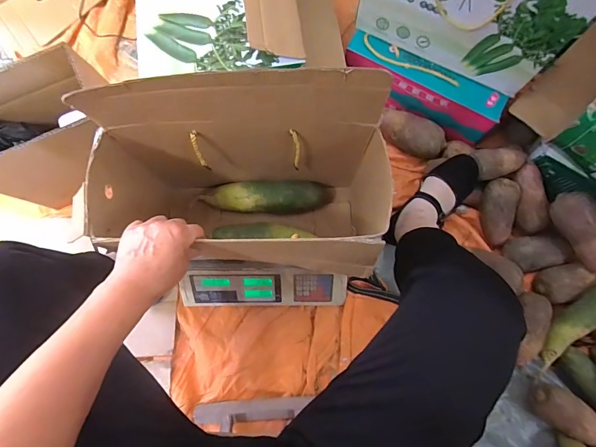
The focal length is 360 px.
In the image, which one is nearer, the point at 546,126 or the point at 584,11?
the point at 584,11

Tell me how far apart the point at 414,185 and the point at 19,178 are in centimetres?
76.3

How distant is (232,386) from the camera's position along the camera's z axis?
71.4 cm

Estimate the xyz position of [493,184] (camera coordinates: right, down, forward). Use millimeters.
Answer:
(400, -79, 733)

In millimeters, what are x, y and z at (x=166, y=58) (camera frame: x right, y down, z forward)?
(-211, -265, 576)

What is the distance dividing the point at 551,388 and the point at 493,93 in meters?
0.58

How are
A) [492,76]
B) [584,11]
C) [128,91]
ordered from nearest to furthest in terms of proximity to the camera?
[128,91]
[584,11]
[492,76]

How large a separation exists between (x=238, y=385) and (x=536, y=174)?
28.85 inches

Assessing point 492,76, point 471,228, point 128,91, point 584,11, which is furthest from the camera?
point 471,228

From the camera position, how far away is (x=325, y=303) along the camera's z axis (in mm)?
743

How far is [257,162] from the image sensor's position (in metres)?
0.60

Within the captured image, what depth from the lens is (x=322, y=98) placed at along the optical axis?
1.350 ft

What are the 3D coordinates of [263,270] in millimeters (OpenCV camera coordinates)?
(-68, 90, 692)

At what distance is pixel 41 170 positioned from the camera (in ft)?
2.06

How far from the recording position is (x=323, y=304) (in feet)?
2.44

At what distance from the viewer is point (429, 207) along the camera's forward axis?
0.69 meters

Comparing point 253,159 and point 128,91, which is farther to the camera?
point 253,159

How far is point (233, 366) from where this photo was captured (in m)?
0.71

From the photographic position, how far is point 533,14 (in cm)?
55.4

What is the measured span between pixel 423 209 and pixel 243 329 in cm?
43.3

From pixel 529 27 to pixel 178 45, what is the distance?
569 millimetres

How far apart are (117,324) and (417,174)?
2.227 ft

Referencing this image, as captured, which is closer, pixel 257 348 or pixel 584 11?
pixel 584 11
